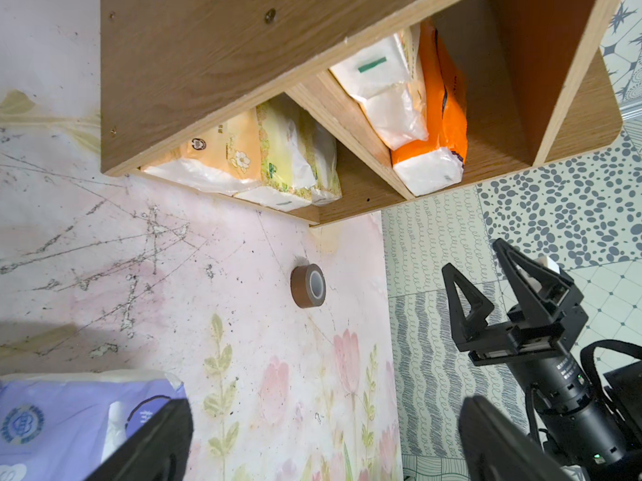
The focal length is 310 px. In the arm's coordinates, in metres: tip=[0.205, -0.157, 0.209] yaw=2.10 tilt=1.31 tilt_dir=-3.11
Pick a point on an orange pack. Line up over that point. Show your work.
Orange pack: at (445, 83)
Spot straight below the gripper: (86, 424)
Gap right in the picture ≈ 0.147 m
Gap up in the picture ≈ 0.300 m
Picture right, in the arm's axes = (cos(yaw), sin(yaw)) = (cos(2.10), sin(2.10)) = (-0.505, 0.863)
Picture up, in the arm's axes = (-sin(yaw), cos(yaw)) = (-0.863, -0.505)
Move = gap right * picture right + gap up * picture up = 0.147 * (-0.505, 0.863) + 0.300 * (-0.863, -0.505) = (-0.333, -0.025) m
Target = tip + move = (0.205, -0.157) + (-0.333, -0.025) = (-0.128, -0.182) m
Length of the move = sqrt((-0.333)^2 + (-0.025)^2) = 0.334 m
Lined up already (within 0.02 m)? 0.334 >= 0.02, so no
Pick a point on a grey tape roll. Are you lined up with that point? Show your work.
Grey tape roll: at (308, 281)
Spot straight below the gripper: (86, 424)
Gap right in the picture ≈ 0.239 m
Gap up in the picture ≈ 0.169 m
Picture right, in the arm's axes = (cos(yaw), sin(yaw)) = (cos(2.10), sin(2.10)) = (-0.505, 0.863)
Picture up, in the arm's axes = (-sin(yaw), cos(yaw)) = (-0.863, -0.505)
Move = gap right * picture right + gap up * picture up = 0.239 * (-0.505, 0.863) + 0.169 * (-0.863, -0.505) = (-0.267, 0.121) m
Target = tip + move = (0.205, -0.157) + (-0.267, 0.121) = (-0.062, -0.036) m
Length of the move = sqrt((-0.267)^2 + 0.121^2) = 0.293 m
Lined up (within 0.02 m)? 0.293 >= 0.02, so no
